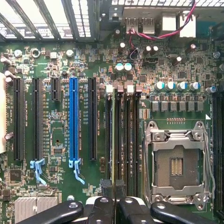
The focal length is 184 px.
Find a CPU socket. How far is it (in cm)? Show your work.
Pixel: (179, 163)
Endpoints: (147, 166), (210, 165)
Size in pixels = √((210 − 147)² + (166 − 165)²) = 63 px
Real size ≈ 7.3 cm
Distance = focal length × real size / size in pixels = 184 × 7.3 / 63 = 21.3 cm
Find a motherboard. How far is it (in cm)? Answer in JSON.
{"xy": [57, 94], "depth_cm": 20.2}
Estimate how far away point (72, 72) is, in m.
0.210
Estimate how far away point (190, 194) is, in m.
0.208
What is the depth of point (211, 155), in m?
0.214
